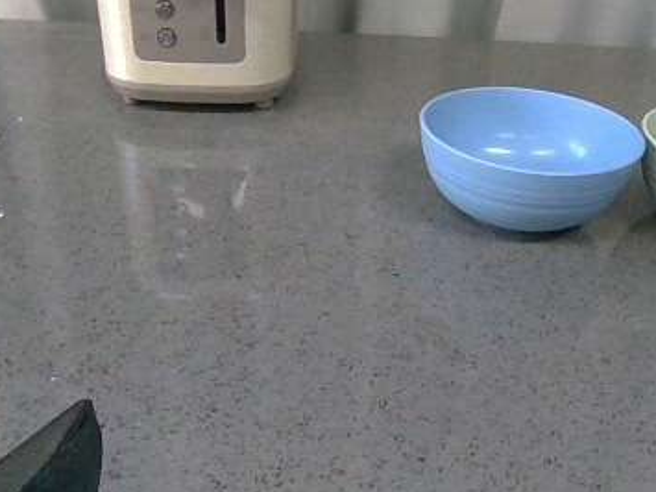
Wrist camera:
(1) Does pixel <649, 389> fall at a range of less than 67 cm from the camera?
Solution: yes
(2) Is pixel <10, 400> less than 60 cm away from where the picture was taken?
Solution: yes
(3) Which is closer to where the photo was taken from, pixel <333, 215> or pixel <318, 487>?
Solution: pixel <318, 487>
